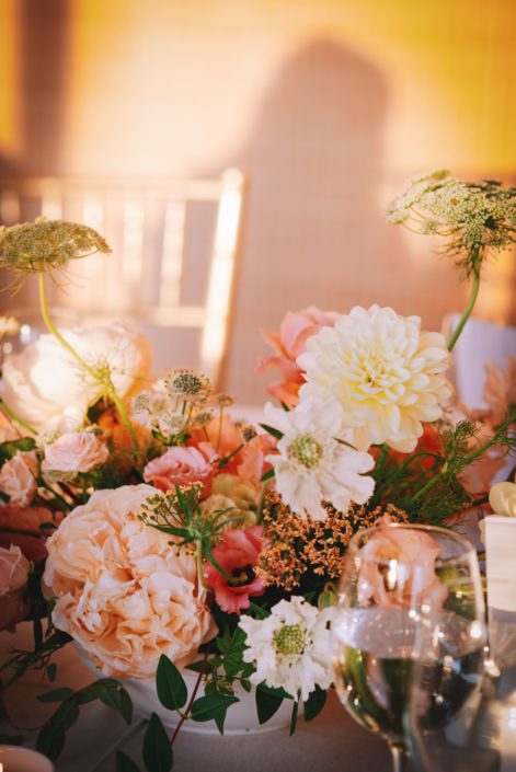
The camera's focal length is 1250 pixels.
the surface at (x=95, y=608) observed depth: 74.7 centimeters
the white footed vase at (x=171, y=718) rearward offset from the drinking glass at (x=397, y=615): 13.4 centimeters
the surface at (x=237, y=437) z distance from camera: 85.4 centimeters
